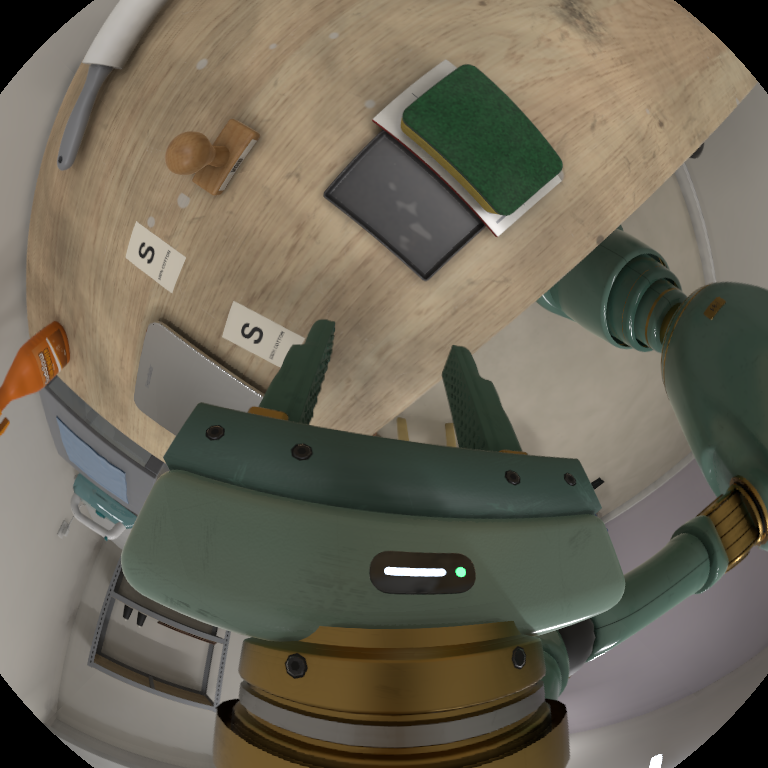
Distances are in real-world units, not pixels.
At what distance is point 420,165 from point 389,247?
7.2cm

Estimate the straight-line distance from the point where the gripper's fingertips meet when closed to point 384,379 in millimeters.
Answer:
144

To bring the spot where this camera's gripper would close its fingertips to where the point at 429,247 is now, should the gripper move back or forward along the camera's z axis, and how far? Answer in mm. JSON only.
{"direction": "forward", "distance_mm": 62}

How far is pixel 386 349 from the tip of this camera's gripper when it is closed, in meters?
0.124

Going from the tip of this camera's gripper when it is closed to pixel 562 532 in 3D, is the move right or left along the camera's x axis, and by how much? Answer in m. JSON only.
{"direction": "right", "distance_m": 0.037}

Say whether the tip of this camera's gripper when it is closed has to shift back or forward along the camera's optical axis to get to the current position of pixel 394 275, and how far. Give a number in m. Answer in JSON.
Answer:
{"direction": "forward", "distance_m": 0.080}

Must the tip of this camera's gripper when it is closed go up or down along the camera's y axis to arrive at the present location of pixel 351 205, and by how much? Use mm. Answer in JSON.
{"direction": "up", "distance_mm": 119}

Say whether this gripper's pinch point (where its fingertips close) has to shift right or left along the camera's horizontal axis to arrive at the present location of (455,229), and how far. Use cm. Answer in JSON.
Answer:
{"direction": "right", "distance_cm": 5.3}

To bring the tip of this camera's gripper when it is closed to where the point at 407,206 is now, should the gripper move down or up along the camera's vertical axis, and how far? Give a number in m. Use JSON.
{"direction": "up", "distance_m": 0.118}

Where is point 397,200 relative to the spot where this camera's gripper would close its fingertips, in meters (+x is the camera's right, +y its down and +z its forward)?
(0.006, -0.122, 0.040)

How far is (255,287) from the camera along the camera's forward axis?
9.27 inches

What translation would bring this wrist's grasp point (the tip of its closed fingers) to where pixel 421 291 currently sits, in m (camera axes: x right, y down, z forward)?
(0.028, -0.061, 0.088)

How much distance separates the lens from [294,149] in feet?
0.543

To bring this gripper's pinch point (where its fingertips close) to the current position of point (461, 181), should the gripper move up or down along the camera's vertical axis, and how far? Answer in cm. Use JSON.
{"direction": "up", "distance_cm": 11.7}

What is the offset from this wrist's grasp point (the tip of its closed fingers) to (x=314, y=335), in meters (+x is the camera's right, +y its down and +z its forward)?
(-0.035, -0.003, -0.026)

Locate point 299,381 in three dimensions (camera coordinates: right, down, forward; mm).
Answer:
(-29, -1, 97)

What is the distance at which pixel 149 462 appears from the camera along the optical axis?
0.463 m

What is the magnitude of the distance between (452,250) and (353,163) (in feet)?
0.344

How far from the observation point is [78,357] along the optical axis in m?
0.273

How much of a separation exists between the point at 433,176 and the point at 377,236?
66 mm
